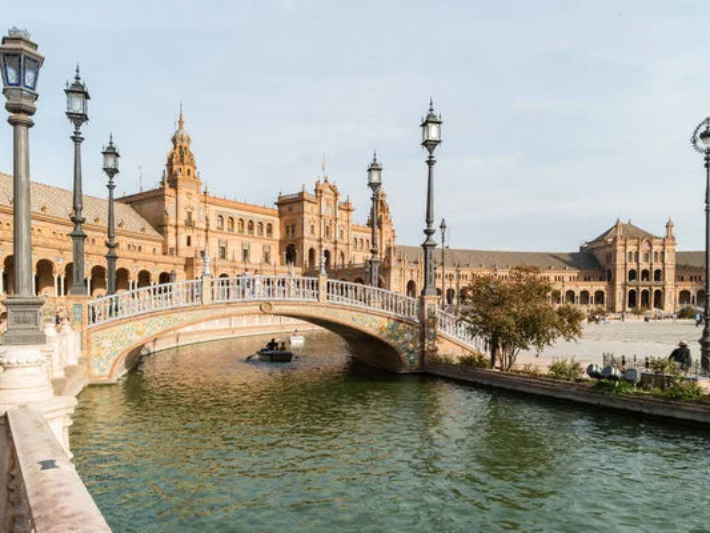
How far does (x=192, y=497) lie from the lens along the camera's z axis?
931 centimetres

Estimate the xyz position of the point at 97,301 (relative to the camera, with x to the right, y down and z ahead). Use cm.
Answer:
(-902, 124, 1809)

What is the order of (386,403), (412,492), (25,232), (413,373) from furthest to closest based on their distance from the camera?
(413,373)
(386,403)
(412,492)
(25,232)

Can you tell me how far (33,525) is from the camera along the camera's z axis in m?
2.91

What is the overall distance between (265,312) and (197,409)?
5.28 meters

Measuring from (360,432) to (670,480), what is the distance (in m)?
6.79

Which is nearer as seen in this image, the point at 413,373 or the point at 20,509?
the point at 20,509

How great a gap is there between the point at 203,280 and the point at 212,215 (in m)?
60.2

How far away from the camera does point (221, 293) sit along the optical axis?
783 inches

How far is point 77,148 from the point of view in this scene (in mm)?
17381

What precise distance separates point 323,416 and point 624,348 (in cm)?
2038

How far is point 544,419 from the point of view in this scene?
1470 centimetres

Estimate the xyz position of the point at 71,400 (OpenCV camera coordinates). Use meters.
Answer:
(-3.45, 1.63, 6.27)

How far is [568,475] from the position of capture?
10595 mm

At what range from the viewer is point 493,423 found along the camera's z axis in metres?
14.4

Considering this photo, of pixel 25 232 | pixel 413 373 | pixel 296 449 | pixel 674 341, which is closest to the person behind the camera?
pixel 25 232

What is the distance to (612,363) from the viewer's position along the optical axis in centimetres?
1764

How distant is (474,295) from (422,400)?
15.6 feet

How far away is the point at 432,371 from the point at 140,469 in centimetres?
1346

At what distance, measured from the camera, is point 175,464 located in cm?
1089

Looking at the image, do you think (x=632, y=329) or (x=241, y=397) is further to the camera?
(x=632, y=329)

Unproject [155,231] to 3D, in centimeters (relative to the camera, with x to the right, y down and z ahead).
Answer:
(-2716, -479, 7035)
